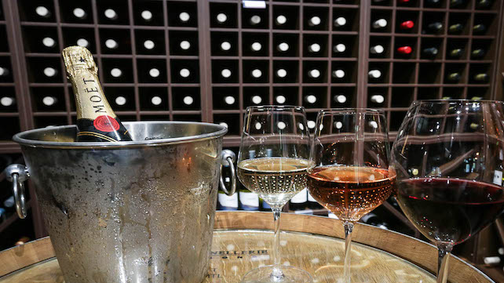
How long is the ice bucket rim in actual size? I need it in inches.

8.0 inches.

Which has the larger distance to the camera, the metal ice bucket seen at x=127, y=208 or the white wine glass seen at x=275, y=183?

The white wine glass.

I'd like the distance from the camera to the ice bucket rim. I need it in inches.

17.3 inches.

